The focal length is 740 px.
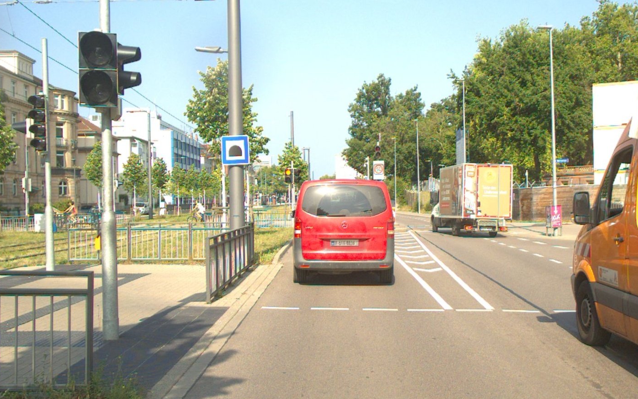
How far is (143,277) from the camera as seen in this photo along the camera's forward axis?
1451 centimetres

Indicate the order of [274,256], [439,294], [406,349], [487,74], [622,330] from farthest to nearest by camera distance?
[487,74]
[274,256]
[439,294]
[406,349]
[622,330]

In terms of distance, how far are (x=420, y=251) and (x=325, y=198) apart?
968cm

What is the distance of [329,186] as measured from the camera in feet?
42.1

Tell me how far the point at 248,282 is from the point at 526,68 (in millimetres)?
59027

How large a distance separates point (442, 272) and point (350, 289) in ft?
11.2

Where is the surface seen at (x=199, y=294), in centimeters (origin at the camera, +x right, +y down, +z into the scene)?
(-192, 145, 1192)

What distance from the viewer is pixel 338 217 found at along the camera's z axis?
41.6 ft

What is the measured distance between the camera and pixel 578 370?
266 inches

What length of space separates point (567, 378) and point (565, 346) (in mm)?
1508

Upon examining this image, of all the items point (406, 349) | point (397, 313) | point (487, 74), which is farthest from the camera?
point (487, 74)

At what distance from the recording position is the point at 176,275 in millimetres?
14971

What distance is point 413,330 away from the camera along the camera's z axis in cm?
879

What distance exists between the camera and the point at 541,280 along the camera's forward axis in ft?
46.5

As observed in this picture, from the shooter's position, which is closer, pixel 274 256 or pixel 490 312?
pixel 490 312

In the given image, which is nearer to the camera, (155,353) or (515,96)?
(155,353)

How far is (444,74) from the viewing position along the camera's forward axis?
225 feet

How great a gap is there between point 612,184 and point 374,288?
6.07m

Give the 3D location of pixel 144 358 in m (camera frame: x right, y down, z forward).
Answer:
(-1.66, 1.44, 7.10)

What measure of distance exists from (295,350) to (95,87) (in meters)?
3.31

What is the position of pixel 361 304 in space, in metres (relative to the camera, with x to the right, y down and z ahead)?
(0.63, 1.48, 10.88)

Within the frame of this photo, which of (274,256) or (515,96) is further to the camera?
(515,96)

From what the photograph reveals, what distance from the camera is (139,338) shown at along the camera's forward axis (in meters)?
7.96
